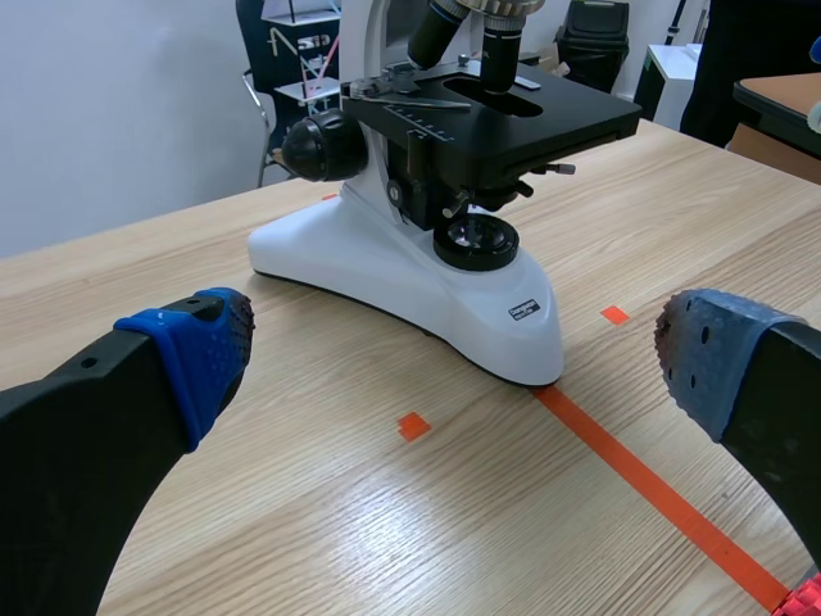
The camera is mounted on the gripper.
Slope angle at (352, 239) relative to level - 27°
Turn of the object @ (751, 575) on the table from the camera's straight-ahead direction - 34°
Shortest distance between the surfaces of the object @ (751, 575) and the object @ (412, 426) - 83 mm
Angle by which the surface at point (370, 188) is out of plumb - 1°
